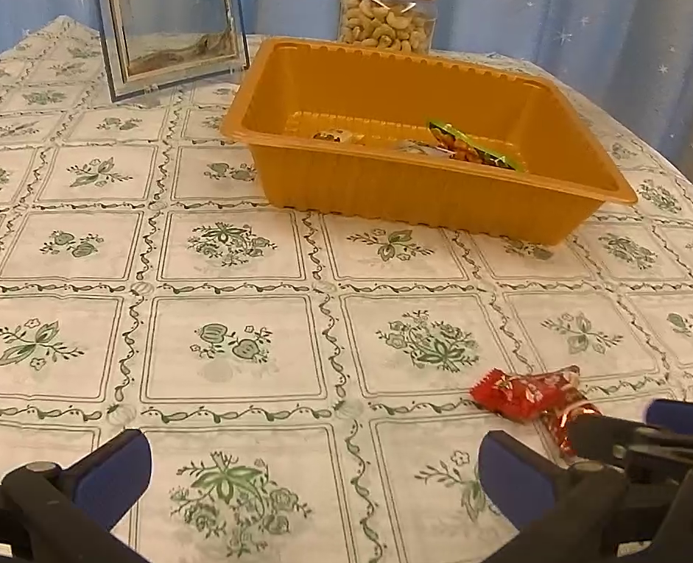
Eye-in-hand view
the surface at 574,324 z-depth - 31.5 cm
range the surface at 588,40 to the surface at 321,414 - 98.0 cm
lens-to-surface at 165,518 distance - 18.9 cm
the surface at 595,388 distance to camera - 27.4 cm
camera-to-surface at 627,412 distance - 26.3 cm
the surface at 588,40 depth (from camera) - 91.5 cm
depth separation the surface at 321,414 to the surface at 465,314 - 6.9 cm
Euclidean the surface at 627,412–the surface at 595,388 - 2.3 cm
